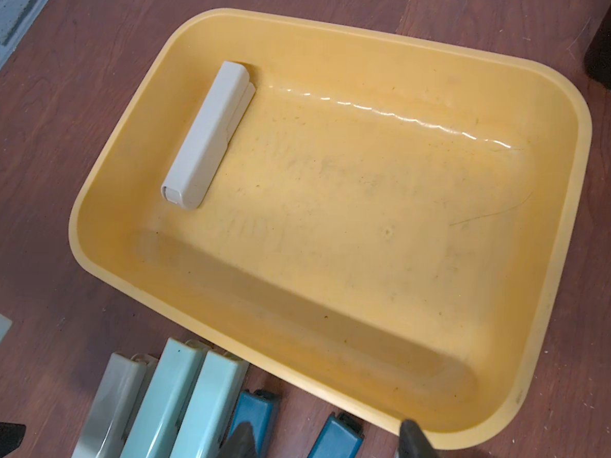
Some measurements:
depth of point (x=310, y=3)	40.7 centimeters
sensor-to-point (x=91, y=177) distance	30.5 centimeters
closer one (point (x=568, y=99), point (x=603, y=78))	point (x=568, y=99)
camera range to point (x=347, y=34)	29.3 centimeters
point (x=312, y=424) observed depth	26.1 centimeters
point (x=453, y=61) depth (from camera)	26.4 centimeters
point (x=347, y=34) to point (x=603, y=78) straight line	22.0 centimeters
